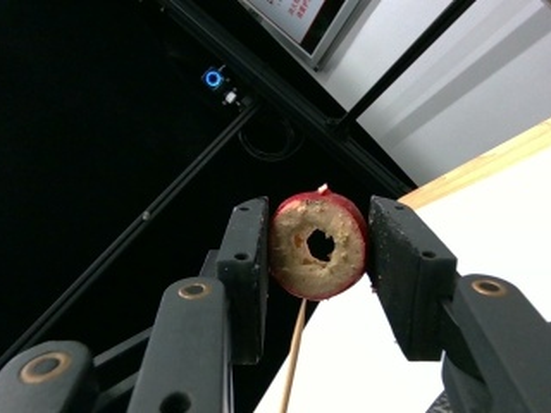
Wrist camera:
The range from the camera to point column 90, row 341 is 111.1 centimetres.
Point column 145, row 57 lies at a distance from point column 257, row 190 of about 66.4 centimetres.
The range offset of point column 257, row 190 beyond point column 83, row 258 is 29.3 centimetres.
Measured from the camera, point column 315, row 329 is 49.5 centimetres away.
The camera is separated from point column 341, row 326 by 43.3 centimetres.
